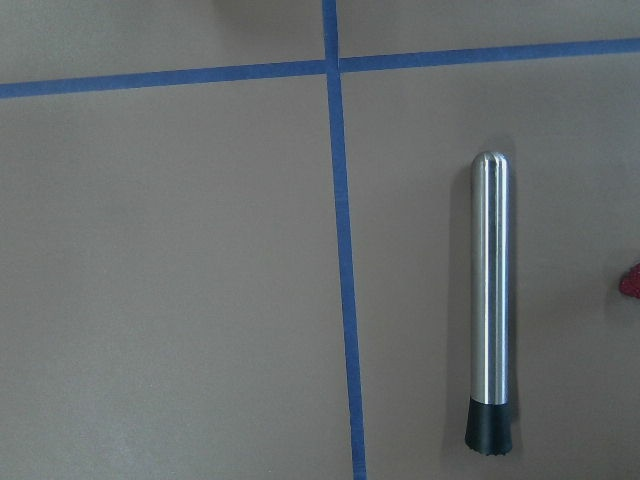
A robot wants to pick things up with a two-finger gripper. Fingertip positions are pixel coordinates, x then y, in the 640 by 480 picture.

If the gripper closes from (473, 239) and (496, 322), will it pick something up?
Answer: No

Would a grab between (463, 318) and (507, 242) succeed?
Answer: No

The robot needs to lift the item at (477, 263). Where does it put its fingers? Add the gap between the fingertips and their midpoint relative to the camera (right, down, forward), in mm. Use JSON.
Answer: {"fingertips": [[452, 302], [517, 302]], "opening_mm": 46, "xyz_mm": [118, 43, 333]}

